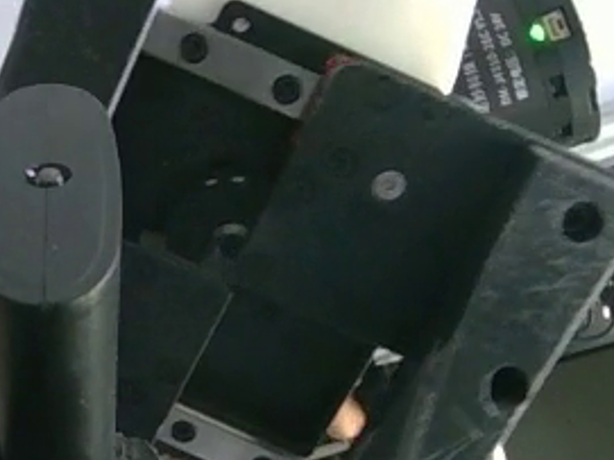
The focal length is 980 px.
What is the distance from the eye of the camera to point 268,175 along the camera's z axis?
199 mm

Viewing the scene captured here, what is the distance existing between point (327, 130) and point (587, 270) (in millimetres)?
52

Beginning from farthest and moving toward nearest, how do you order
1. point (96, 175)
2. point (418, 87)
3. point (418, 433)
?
point (418, 87) → point (418, 433) → point (96, 175)

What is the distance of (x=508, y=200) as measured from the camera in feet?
0.63

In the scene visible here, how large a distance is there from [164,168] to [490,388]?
0.243ft

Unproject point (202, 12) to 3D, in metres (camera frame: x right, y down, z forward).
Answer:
(-0.022, -0.044, 0.203)

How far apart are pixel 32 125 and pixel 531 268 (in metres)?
0.11

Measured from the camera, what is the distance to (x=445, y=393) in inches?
7.09

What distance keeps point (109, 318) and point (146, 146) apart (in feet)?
0.36

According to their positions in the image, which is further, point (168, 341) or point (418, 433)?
point (168, 341)

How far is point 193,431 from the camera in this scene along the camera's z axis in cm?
21.7

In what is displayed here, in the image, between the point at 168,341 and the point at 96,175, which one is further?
the point at 168,341

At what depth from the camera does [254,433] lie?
217 millimetres

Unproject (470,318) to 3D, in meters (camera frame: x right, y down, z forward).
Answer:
(0.028, 0.016, 0.185)

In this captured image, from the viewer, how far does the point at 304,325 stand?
0.21 meters

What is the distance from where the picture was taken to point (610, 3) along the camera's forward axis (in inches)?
31.83

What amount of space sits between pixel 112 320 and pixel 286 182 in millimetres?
106

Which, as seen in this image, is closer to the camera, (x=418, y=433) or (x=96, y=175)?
(x=96, y=175)

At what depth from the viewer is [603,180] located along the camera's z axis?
19.0 centimetres

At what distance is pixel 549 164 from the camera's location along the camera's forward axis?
0.618 feet

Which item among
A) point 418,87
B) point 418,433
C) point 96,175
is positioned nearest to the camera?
point 96,175

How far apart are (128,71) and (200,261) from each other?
0.146ft

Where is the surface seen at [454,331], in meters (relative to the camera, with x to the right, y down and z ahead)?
(0.025, 0.018, 0.184)
